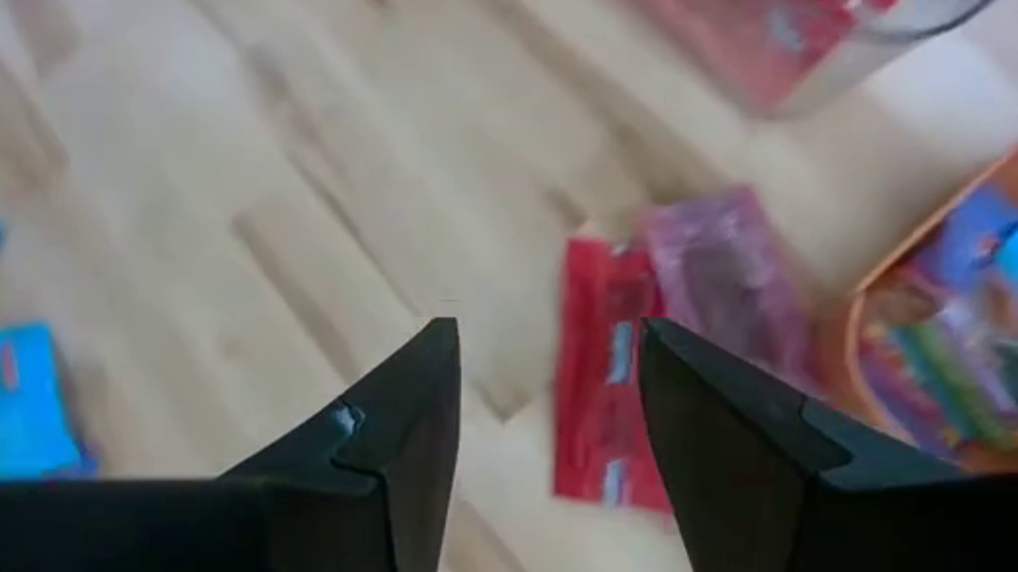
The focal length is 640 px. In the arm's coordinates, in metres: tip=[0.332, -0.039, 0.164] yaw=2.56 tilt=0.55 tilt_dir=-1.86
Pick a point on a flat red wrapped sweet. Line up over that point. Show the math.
Flat red wrapped sweet: pixel (602, 393)
Going straight down, the gripper lands at: (597, 350)
Error right in the picture ≈ 0.001 m
Error up in the picture ≈ -0.018 m
Picture right, in the arm's axes = (cos(yaw), sin(yaw)) = (cos(2.56), sin(2.56)) = (-0.836, 0.549)
Picture up, in the arm's axes = (-sin(yaw), cos(yaw)) = (-0.549, -0.836)
Move = error right × picture right + error up × picture up = 0.001 × (-0.836, 0.549) + (-0.018) × (-0.549, -0.836) = (0.009, 0.016) m
Goal = tip + move = (0.332, -0.039) + (0.009, 0.016) = (0.341, -0.023) m
Distance to move = √(0.009² + 0.016²) = 0.018 m
Lined up already (within 0.02 m)? 0.018 < 0.02, so yes
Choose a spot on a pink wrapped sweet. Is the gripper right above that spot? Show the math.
Pink wrapped sweet: pixel (725, 296)
Going straight down, the gripper lands at: (597, 350)
Error right in the picture ≈ 0.055 m
Error up in the picture ≈ 0.023 m
Picture right, in the arm's axes = (cos(yaw), sin(yaw)) = (cos(2.56), sin(2.56)) = (-0.836, 0.549)
Picture up, in the arm's axes = (-sin(yaw), cos(yaw)) = (-0.549, -0.836)
Move = error right × picture right + error up × picture up = 0.055 × (-0.836, 0.549) + 0.023 × (-0.549, -0.836) = (-0.059, 0.011) m
Goal = tip + move = (0.332, -0.039) + (-0.059, 0.011) = (0.273, -0.028) m
Distance to move = √((-0.059)² + 0.011²) = 0.060 m
Lined up (within 0.02 m)? 0.060 ≥ 0.02, so no
